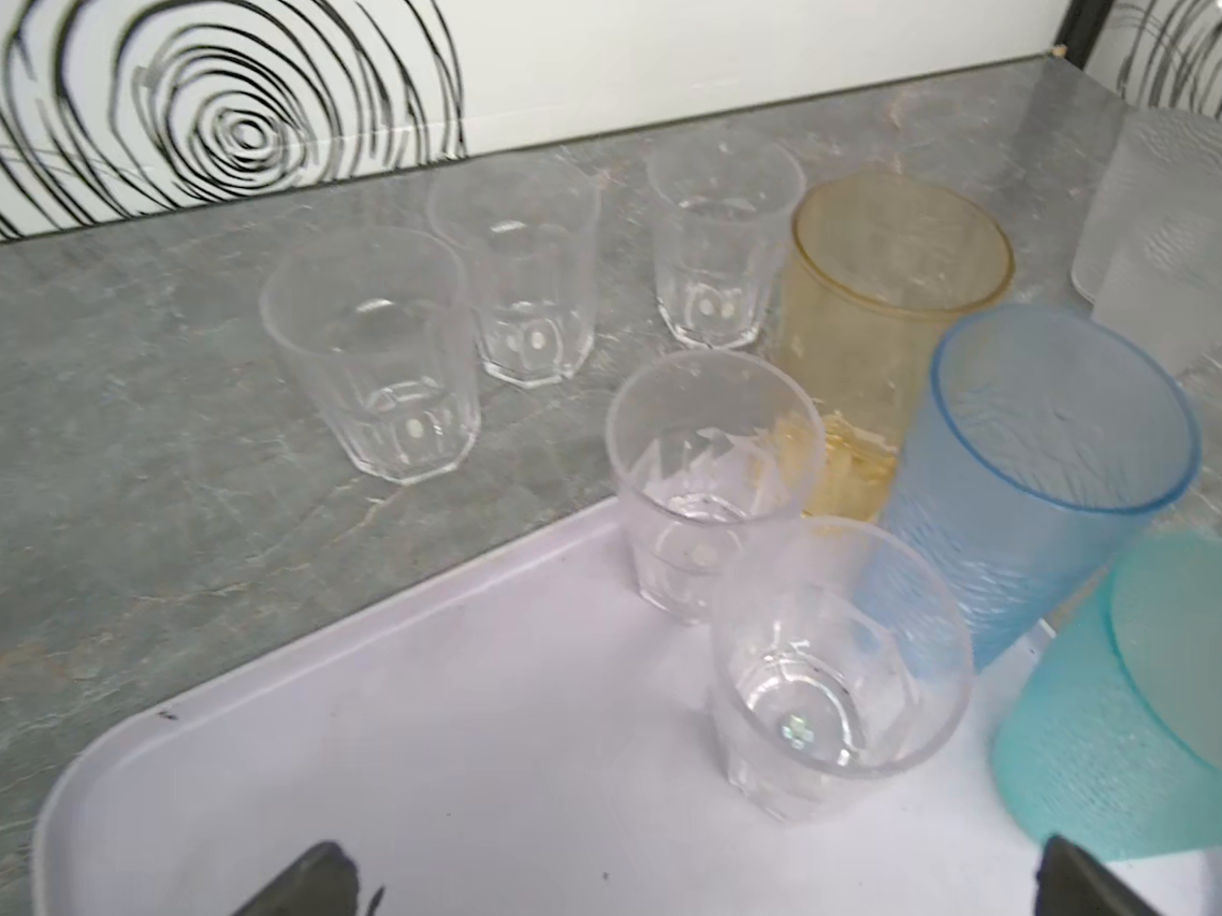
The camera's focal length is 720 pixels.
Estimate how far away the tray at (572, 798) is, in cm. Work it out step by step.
Real span ≈ 35.5 cm
Opposite edges: (47, 798), (995, 798)
Span in the image = 995 - 47 = 948 px
Distance = focal length · real span / span in the image = 720 · 35.5 / 948 = 27.0 cm
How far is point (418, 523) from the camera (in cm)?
35.2
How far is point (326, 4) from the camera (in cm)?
47.7
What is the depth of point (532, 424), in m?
0.395
